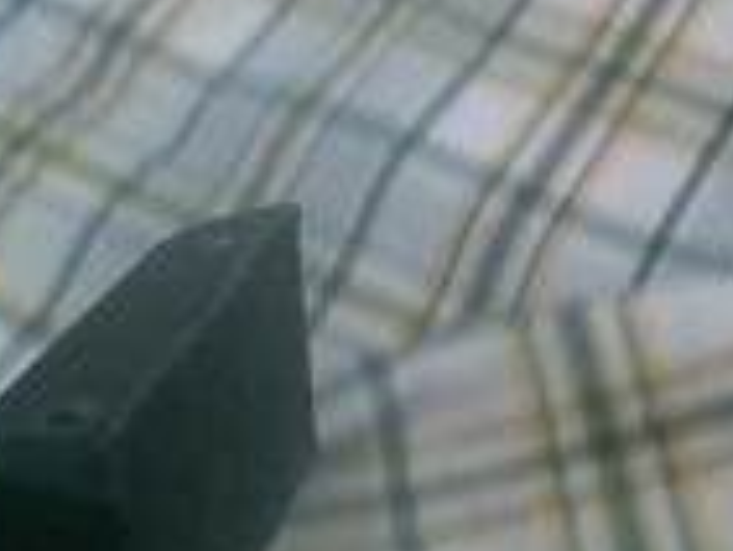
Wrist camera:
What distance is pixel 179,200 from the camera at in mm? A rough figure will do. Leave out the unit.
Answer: 154
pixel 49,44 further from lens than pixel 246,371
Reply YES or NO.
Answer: YES
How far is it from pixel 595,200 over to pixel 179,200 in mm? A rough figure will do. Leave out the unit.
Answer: 54
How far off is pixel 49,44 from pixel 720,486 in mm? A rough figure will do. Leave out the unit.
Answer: 114
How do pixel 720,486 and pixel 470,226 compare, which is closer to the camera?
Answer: pixel 720,486
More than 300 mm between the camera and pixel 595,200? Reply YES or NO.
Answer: NO
